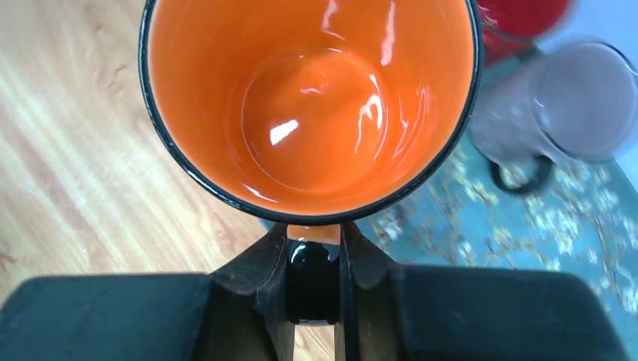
pixel (516, 288) distance from viewpoint (cm) = 3.3
measured depth of pixel (302, 40) (cm) = 13.3
nearer of pixel (559, 123) and pixel (133, 137) = pixel (559, 123)
camera range to pixel (587, 239) (cm) = 32.0
camera proximity pixel (209, 65) vs pixel (290, 105) = pixel (209, 65)
dist pixel (587, 239) to pixel (516, 288) (cm) = 38.5
Euclidean pixel (290, 105)–pixel (559, 123) (cm) = 20.5
